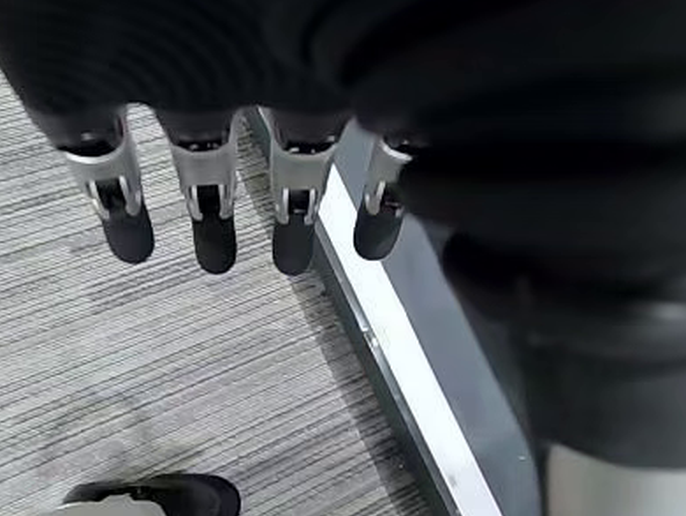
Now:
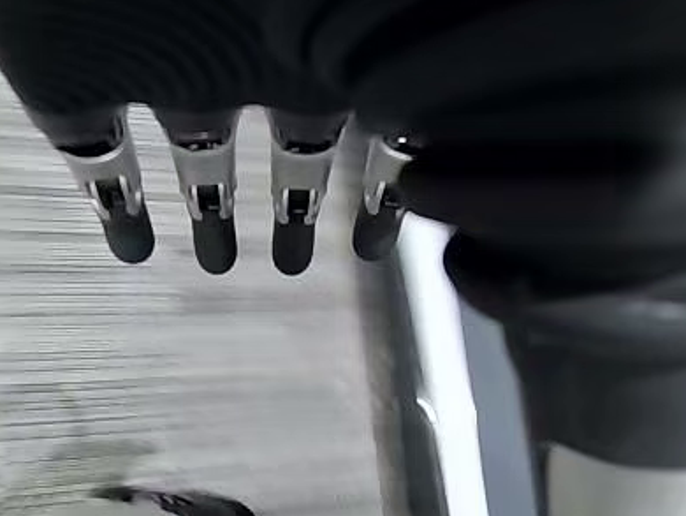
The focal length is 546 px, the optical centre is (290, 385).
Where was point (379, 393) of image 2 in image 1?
[333, 333]
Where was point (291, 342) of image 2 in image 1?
[229, 311]
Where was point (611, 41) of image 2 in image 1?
on the gripper
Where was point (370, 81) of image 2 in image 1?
on the gripper
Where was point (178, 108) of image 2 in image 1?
on the gripper
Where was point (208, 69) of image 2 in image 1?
on the gripper
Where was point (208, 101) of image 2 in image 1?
on the gripper
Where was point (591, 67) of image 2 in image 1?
on the gripper
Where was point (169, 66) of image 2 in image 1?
on the gripper
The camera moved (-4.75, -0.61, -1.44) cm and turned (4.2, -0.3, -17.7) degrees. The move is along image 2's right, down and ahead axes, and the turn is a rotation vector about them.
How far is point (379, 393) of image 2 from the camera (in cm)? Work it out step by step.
In image 1: (333, 333)
Lens distortion: small
Without the rotation = (333, 333) rotated by (-4.2, 0.3, 17.7) degrees = (343, 388)
Parallax in x = 343 - 379 = -36 px
Pixels from centre = 343 - 290 = 53 px
Depth = (focal length × move right - pixels from centre × move ahead) / parallax = (546 × (-4.75) - 53 × (-1.44)) / (-36) = (-2593.5 - (-76.32)) / (-36) = -2517.18 / (-36) = 69.9 cm
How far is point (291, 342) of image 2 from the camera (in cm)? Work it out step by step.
In image 1: (229, 311)
Lens distortion: small
Without the rotation = (229, 311) rotated by (-4.2, 0.3, 17.7) degrees = (251, 336)
Parallax in x = 251 - 291 = -40 px
Pixels from centre = 251 - 290 = -39 px
Depth = (focal length × move right - pixels from centre × move ahead) / parallax = (546 × (-4.75) - (-39) × (-1.44)) / (-40) = (-2593.5 - 56.16) / (-40) = -2649.66 / (-40) = 66.2 cm
